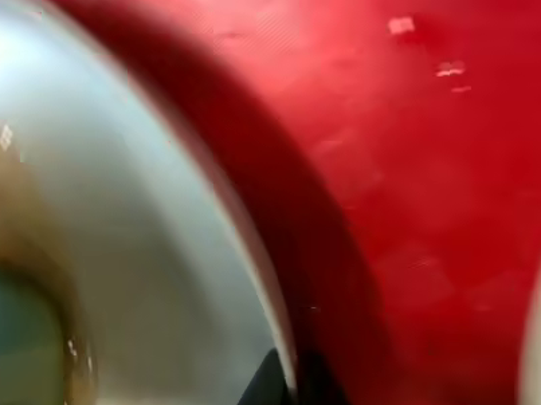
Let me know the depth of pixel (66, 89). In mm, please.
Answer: About 99 mm.
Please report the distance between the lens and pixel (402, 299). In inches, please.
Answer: About 3.4 in.
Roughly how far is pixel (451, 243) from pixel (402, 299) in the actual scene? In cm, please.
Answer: About 1.6 cm.
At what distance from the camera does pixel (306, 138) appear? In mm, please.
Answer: About 85 mm.
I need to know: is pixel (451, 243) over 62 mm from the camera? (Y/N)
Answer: Y.
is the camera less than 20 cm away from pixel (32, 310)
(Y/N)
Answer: Y.
